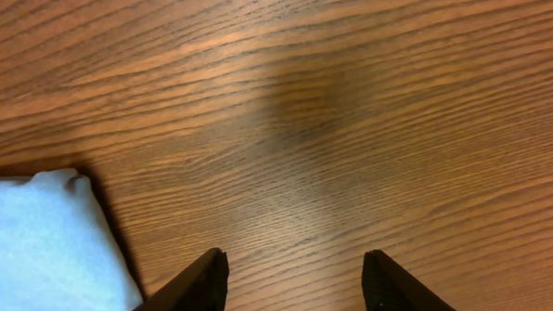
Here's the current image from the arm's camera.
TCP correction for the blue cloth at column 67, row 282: 19.1cm to the left, 13.0cm down
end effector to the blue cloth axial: 11.0cm
